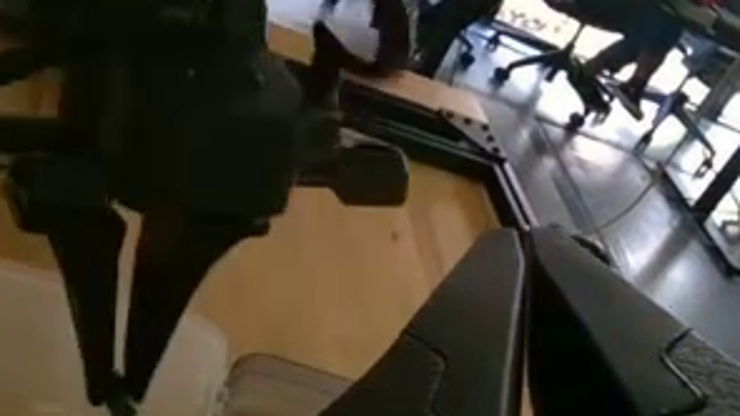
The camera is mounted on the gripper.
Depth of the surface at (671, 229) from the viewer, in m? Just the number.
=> 3.12
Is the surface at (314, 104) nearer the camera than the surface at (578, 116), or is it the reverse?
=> surface at (314, 104)
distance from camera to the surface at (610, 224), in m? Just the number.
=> 2.90
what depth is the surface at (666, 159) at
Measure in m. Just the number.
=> 3.61
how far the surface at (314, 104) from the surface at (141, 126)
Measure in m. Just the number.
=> 0.05
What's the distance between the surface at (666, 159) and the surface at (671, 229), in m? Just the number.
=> 0.60
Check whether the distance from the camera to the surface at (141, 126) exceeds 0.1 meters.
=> yes
